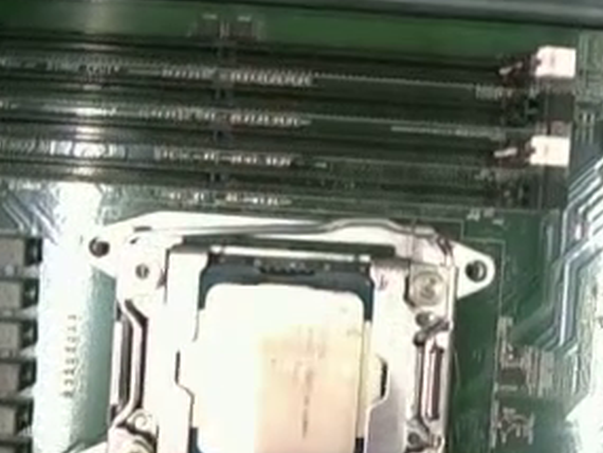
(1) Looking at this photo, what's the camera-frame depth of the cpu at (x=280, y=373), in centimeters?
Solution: Estimated at 20.5 centimeters.
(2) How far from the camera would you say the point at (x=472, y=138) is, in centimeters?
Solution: Depth: 21.1 centimeters.
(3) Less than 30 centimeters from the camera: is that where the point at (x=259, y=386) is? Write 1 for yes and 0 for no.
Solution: 1
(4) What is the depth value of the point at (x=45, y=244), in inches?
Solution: Somewhere near 8.4 inches.
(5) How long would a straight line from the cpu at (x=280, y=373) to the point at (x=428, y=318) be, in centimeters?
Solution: I'd say 3.9 centimeters.
